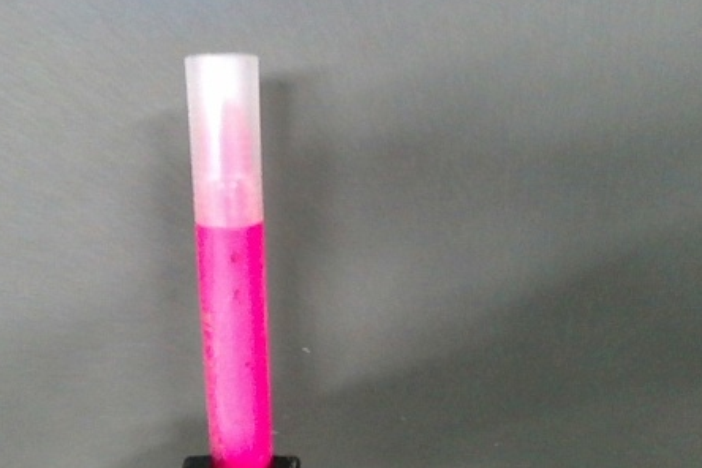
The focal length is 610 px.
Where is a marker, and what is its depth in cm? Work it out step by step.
Position in the image: (234, 345)
Edge pixels: (202, 324), (268, 321)
Size in the image = √((268 - 202)² + (324 - 321)²) = 66 px
Physical size ≈ 1.5 cm
Depth = focal length · physical size / size in the image = 610 · 1.5 / 66 = 13.9 cm
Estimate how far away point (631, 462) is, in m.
0.20
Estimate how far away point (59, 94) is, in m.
0.16
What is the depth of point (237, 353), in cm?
13.3
